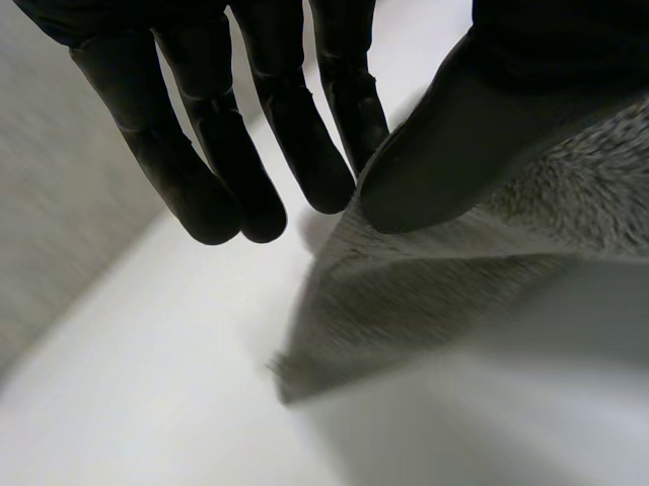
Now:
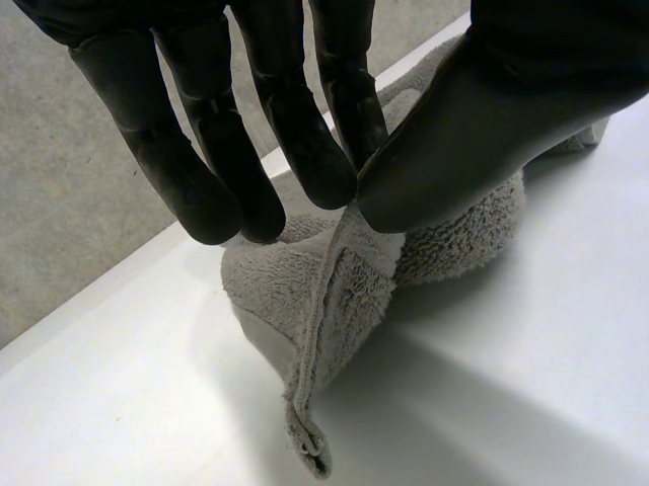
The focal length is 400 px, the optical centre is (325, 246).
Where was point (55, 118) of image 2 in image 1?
[16, 133]
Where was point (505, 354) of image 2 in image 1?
[548, 397]
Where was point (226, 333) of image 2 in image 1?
[259, 364]
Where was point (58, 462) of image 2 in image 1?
out of view
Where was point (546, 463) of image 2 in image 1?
out of view
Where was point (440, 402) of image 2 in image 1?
[495, 449]
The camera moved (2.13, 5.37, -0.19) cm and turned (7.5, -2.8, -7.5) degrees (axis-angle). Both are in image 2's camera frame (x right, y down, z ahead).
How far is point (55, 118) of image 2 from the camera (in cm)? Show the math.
Match in image 1: (16, 133)
Lens distortion: small
With the camera's turn undone = (16, 133) rotated by (-7.5, 2.8, 7.5) degrees = (68, 155)
Shift in y = 155 - 118 = 37 px
Pixels from centre = 155 - 246 = -91 px
Depth = (focal length × move down - pixels from centre × move ahead) / shift = (400 × 5.37 - (-91) × (-0.19)) / 37 = (2148 - 17.29) / 37 = 2130.71 / 37 = 57.6 cm
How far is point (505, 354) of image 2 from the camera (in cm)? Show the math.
Match in image 1: (548, 397)
Lens distortion: small
With the camera's turn undone = (548, 397) rotated by (-7.5, 2.8, 7.5) degrees = (563, 499)
Shift in y = 499 - 354 = 145 px
Pixels from centre = 499 - 246 = 253 px
Depth = (focal length × move down - pixels from centre × move ahead) / shift = (400 × 5.37 - 253 × (-0.19)) / 145 = (2148 - (-48.07)) / 145 = 2196.07 / 145 = 15.1 cm
